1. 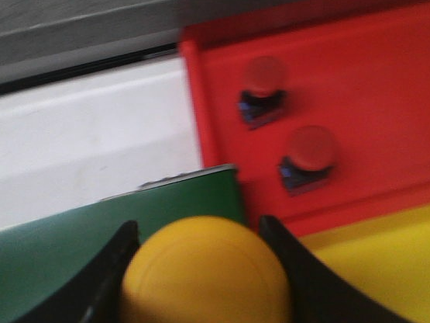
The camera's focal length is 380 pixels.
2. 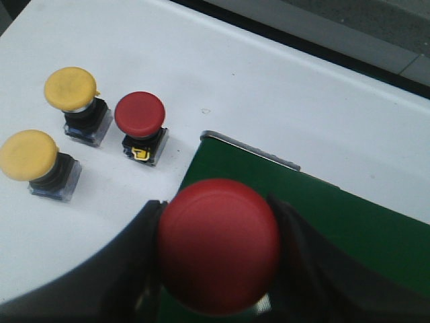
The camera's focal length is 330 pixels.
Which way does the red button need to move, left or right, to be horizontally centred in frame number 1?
Left.
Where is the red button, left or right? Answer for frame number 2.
Left.
